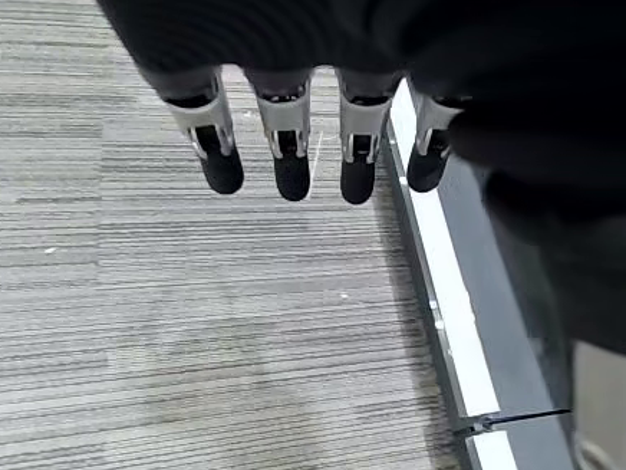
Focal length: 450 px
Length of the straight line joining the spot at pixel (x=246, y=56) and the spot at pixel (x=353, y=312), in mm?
590mm

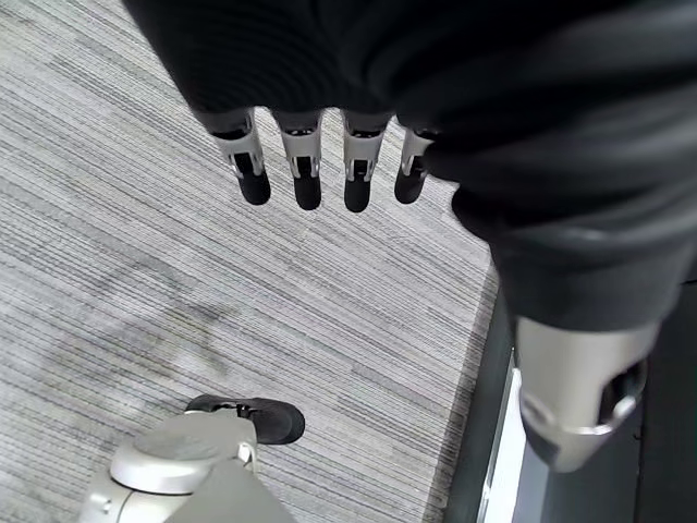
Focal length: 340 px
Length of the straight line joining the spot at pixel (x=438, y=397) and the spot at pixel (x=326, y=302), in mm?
306mm

